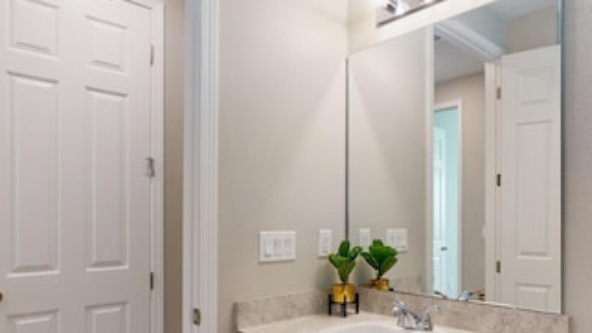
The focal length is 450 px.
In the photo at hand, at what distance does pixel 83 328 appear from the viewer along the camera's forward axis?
2.39 m

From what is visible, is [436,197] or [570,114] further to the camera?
[436,197]

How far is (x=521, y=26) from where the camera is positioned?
4.60 feet

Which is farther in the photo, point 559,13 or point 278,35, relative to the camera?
point 278,35

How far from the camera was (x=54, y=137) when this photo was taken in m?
2.42

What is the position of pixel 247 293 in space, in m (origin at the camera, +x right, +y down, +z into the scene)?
(-0.16, 0.47, 1.69)

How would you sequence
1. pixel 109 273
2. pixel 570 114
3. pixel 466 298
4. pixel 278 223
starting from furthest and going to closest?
pixel 109 273 → pixel 278 223 → pixel 466 298 → pixel 570 114

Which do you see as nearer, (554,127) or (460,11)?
(554,127)

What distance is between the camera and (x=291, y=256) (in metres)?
1.81

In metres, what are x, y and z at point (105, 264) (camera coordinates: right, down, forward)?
(-0.90, 0.50, 2.47)

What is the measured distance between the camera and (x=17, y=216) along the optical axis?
2.30 m

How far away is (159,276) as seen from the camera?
2.58 metres

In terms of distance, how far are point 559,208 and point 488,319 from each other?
0.45m

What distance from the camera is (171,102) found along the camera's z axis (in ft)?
8.92

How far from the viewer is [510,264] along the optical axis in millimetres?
1365

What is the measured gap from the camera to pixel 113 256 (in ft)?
8.17

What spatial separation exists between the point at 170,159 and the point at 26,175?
62 centimetres

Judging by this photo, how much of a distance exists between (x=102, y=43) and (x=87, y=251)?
101 centimetres

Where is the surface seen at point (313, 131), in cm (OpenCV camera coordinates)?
(9, -14, 193)

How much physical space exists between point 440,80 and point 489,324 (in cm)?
92

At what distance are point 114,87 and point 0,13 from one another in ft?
1.58

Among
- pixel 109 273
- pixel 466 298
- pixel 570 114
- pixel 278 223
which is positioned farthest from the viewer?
pixel 109 273

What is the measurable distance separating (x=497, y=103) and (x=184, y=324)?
4.40 ft
